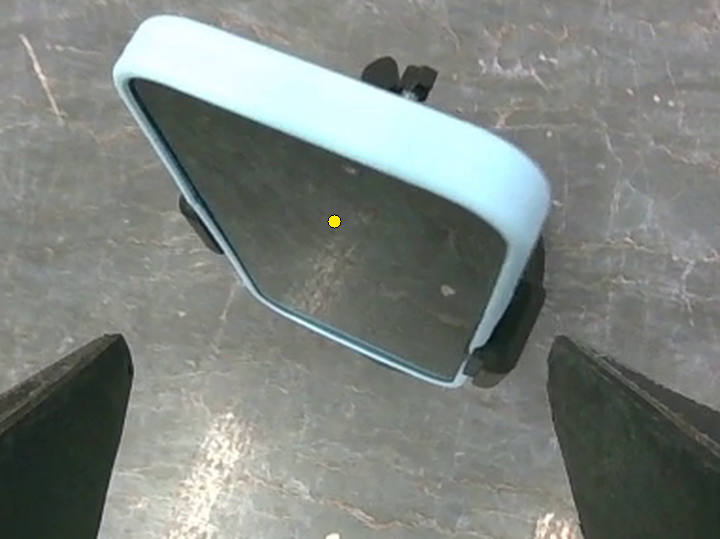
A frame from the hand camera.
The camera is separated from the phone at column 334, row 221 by fourteen centimetres.
